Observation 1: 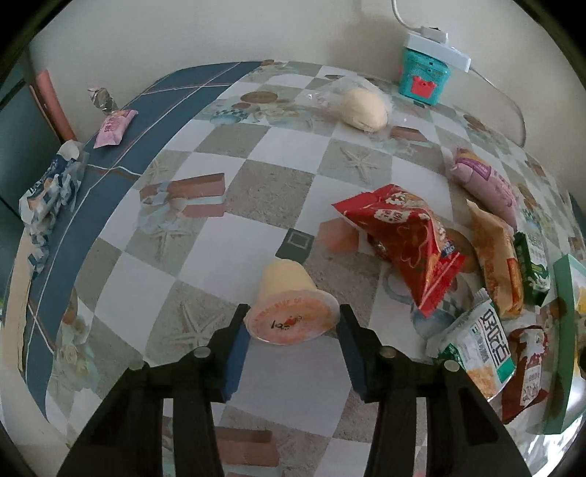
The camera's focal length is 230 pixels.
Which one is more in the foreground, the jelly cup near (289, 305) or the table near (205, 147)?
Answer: The jelly cup is nearer.
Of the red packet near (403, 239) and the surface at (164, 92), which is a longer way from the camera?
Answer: The surface at (164, 92) is further.
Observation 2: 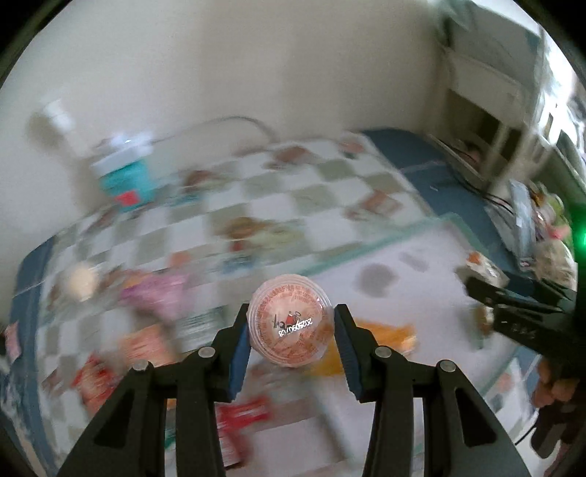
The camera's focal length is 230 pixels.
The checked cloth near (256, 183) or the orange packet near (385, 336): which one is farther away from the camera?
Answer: That would be the checked cloth.
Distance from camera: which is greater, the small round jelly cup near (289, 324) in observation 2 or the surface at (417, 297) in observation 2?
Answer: The surface at (417, 297) in observation 2 is the farther one.
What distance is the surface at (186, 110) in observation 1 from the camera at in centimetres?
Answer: Approximately 25.6 centimetres.
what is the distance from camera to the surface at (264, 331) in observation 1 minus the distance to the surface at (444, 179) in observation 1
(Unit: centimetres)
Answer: -7.8 centimetres, approximately.
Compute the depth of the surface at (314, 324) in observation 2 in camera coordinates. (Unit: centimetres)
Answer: 10.6 centimetres or so.
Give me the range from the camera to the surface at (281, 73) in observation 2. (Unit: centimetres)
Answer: 32.2 centimetres or so.
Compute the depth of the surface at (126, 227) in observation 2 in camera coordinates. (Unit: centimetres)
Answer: 33.3 centimetres from the camera.
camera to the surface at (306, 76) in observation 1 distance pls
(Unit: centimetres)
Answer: Roughly 29.6 centimetres.
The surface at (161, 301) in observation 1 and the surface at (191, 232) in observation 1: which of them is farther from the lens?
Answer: It's the surface at (191, 232) in observation 1.
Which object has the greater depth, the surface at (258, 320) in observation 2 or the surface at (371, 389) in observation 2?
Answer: The surface at (258, 320) in observation 2, I'd say.
